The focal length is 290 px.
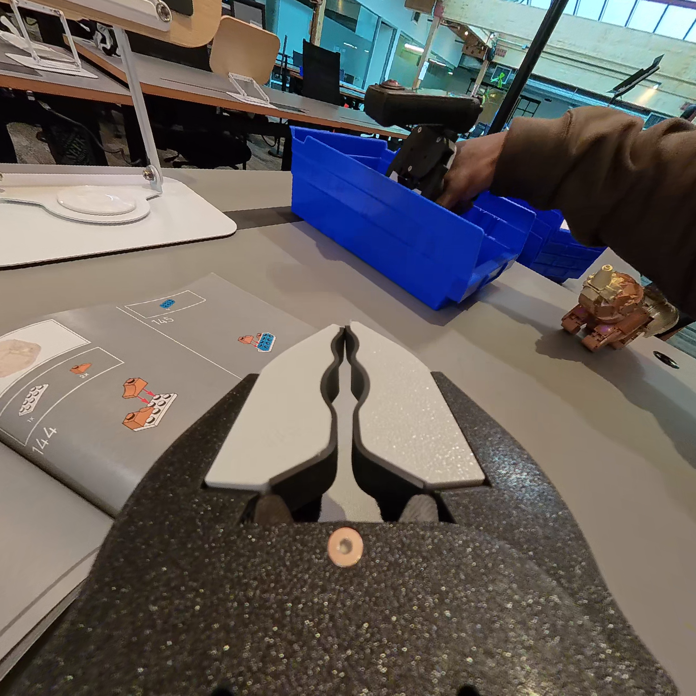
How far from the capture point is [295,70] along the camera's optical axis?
422.2cm

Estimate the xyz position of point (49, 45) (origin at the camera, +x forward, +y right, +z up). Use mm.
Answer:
(1227, -1254, 1271)

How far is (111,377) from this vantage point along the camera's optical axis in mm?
150

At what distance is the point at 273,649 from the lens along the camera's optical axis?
0.129 ft

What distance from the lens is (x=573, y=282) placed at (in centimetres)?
82.3

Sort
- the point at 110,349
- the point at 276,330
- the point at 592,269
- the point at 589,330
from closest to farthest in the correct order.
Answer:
the point at 110,349, the point at 276,330, the point at 589,330, the point at 592,269

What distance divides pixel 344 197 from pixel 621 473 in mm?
385

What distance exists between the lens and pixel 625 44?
4552 millimetres

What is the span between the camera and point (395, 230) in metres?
0.328

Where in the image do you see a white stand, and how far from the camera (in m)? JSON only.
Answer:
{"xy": [113, 211], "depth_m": 0.288}

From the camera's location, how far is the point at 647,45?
175.30 inches

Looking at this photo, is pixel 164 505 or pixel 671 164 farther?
pixel 671 164

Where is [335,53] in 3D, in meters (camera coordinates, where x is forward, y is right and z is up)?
(2.486, -0.103, 2.507)

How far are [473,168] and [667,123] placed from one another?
0.167 meters

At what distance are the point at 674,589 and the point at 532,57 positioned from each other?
5.128 feet

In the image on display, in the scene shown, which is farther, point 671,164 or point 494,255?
point 494,255

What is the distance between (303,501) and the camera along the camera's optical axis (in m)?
0.073

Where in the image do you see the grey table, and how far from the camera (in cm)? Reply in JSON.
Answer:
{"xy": [489, 395], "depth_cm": 26.4}

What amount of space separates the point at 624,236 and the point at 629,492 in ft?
0.836

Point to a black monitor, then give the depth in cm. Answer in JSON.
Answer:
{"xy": [320, 71], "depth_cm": 243.1}
